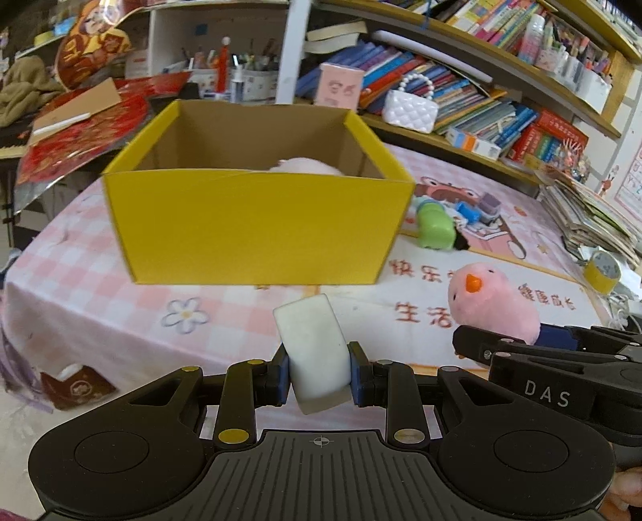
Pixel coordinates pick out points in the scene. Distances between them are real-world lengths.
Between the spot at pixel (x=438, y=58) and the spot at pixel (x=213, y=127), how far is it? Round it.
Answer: 22 inches
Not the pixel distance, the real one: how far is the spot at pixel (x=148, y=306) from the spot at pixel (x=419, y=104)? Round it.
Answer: 26 inches
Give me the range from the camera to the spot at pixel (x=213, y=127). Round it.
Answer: 13 inches
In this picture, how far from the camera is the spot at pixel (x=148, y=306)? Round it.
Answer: 9 inches
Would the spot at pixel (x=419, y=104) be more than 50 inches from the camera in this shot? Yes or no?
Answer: no
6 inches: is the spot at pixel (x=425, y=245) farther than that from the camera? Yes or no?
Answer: yes
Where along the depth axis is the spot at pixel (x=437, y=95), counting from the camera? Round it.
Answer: 24 inches
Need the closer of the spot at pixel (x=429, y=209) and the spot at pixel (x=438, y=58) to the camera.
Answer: the spot at pixel (x=429, y=209)
